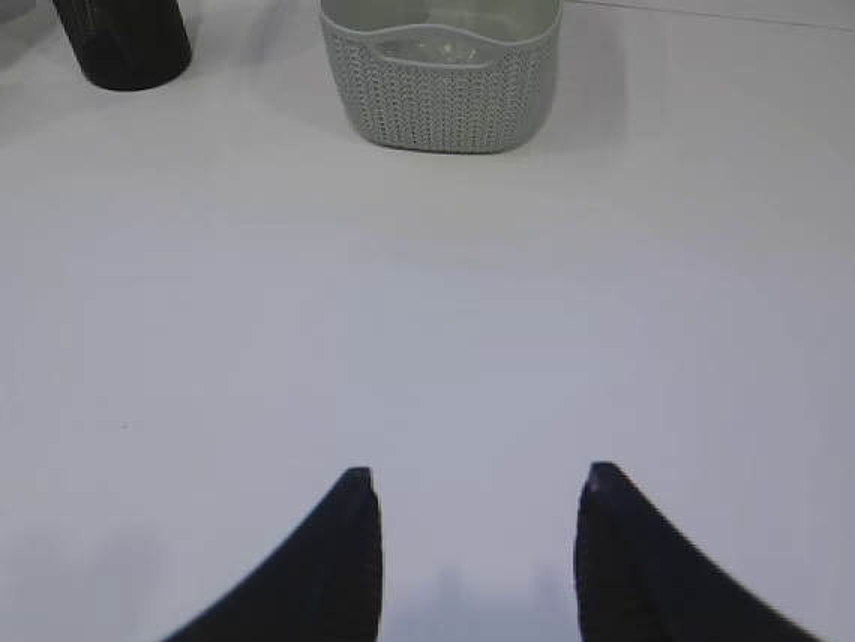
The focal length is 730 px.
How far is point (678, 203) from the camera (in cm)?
48.6
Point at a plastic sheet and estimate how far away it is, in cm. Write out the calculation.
Pixel: (437, 50)
Edges: (383, 51), (483, 51)
Apparent size = 483 - 383 = 100 px
Real size ≈ 6.0 cm
Distance = focal length × real size / apparent size = 730 × 6.0 / 100 = 43.8 cm
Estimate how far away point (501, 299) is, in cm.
43.1
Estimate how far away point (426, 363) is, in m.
0.40
